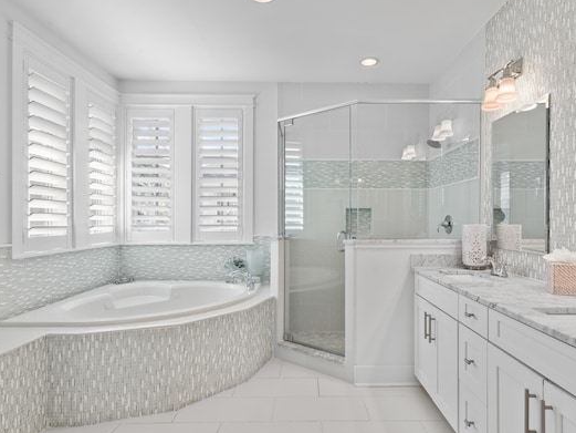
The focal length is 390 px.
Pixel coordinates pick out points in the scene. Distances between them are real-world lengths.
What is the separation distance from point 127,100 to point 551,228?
151 inches

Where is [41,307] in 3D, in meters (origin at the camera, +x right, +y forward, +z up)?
(-1.77, 2.96, -0.66)

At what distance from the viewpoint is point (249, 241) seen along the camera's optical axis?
4027 millimetres

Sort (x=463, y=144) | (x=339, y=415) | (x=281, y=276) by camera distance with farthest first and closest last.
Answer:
(x=281, y=276) > (x=463, y=144) > (x=339, y=415)

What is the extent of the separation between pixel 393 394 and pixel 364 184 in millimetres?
1513

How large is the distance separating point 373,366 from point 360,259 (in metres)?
0.77

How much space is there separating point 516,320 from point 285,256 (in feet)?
7.50

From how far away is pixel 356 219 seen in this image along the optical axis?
298 centimetres

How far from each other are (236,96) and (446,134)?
213 centimetres

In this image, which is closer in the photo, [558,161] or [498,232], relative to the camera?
[558,161]

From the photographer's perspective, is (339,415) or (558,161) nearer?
(558,161)

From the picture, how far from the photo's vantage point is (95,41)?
10.5 ft

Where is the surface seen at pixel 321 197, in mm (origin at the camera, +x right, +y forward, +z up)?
(279, 3256, 156)

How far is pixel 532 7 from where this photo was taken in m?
2.23

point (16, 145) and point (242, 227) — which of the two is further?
point (242, 227)

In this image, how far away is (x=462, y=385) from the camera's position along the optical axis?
1924 millimetres

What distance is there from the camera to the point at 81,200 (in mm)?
3433

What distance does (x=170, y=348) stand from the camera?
100 inches

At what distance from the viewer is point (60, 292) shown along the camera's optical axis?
3.21m

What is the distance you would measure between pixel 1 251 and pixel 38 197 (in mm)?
457

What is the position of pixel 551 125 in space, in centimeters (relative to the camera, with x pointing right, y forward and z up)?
(143, 205, 49)

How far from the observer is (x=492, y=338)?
1.61 meters

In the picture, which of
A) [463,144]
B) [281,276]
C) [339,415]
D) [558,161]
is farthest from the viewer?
[281,276]
